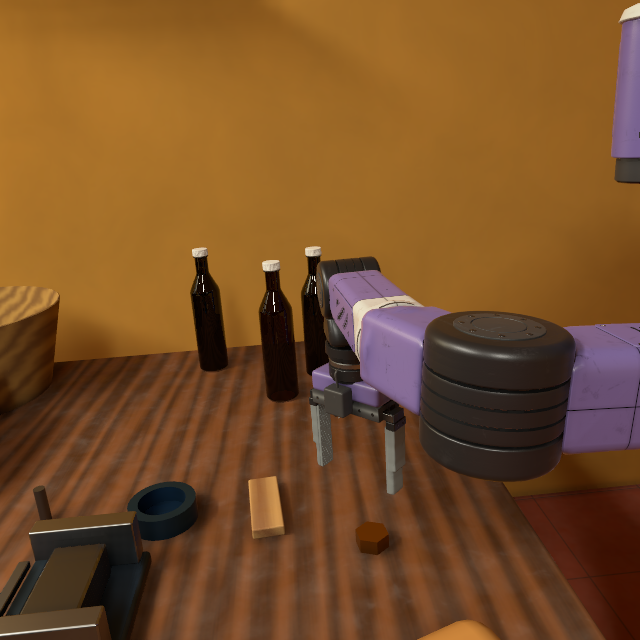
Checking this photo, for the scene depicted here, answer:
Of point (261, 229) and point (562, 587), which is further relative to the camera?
point (261, 229)

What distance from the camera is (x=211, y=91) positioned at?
1.738 m

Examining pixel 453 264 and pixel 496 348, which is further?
pixel 453 264

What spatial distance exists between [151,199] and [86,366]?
1.804 feet

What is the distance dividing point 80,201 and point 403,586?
4.948 ft

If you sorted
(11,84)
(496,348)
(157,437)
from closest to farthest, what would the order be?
(496,348) < (157,437) < (11,84)

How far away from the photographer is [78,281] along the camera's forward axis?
6.160 feet

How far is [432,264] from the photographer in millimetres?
1951

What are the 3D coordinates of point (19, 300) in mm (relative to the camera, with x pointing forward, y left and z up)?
(1647, 842, 55)

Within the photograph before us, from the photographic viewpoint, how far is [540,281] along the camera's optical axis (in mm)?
1998

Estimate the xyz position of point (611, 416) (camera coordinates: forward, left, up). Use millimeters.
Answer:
(396, -197, -65)

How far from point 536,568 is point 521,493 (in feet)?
5.135

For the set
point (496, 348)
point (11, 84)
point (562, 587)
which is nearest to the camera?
point (496, 348)

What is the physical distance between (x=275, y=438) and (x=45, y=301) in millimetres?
834

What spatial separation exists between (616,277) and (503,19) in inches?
36.39

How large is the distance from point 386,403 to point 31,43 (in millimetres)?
1563

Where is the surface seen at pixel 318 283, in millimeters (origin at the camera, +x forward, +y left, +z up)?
(730, 2, 45)

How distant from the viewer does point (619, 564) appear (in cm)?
188.7

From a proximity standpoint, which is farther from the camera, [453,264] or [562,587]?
[453,264]

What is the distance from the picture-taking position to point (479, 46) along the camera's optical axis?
1757 mm

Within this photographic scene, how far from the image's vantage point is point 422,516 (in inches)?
36.28

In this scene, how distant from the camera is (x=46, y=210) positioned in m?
1.804

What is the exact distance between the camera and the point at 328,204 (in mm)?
1865
